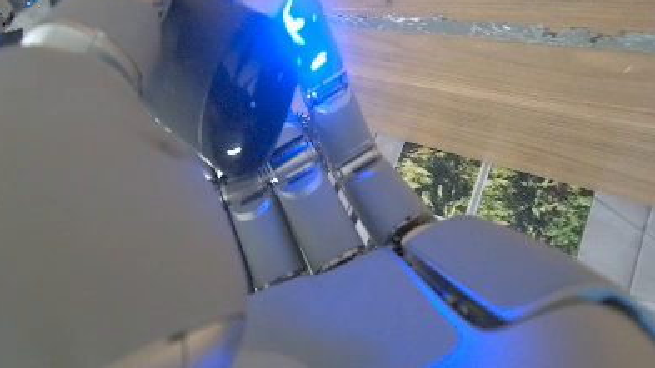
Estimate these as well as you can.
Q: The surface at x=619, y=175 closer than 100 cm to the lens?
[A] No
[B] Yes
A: B
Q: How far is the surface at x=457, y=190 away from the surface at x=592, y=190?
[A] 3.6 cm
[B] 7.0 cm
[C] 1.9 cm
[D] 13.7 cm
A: D
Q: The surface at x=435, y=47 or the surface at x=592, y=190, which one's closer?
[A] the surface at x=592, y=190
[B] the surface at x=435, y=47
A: B
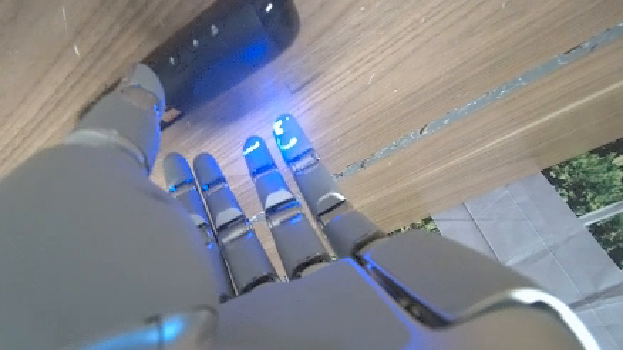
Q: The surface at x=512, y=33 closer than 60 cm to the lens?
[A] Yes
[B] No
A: A
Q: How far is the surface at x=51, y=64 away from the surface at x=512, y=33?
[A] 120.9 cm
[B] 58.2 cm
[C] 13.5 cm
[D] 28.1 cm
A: D
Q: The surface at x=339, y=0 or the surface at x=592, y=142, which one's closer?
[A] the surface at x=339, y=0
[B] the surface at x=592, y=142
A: A
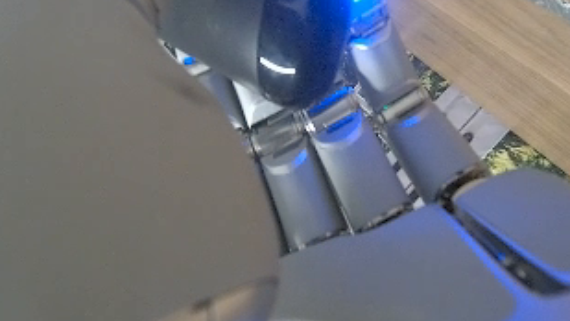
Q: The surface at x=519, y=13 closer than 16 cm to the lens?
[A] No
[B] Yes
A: A
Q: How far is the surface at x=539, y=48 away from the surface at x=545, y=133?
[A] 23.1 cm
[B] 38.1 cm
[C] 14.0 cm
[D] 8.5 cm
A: C
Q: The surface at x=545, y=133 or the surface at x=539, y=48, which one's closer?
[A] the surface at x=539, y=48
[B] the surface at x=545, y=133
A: A
